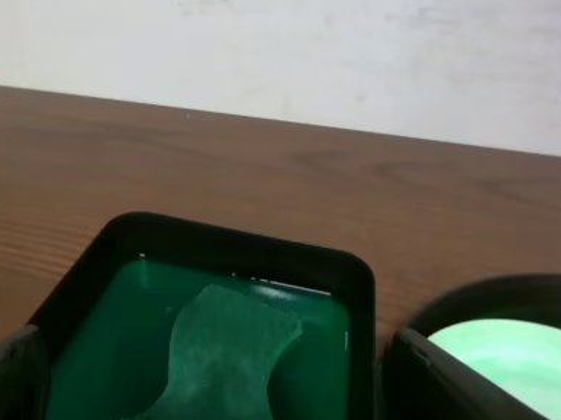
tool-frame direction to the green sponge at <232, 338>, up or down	down
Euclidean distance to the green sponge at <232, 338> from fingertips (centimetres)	18
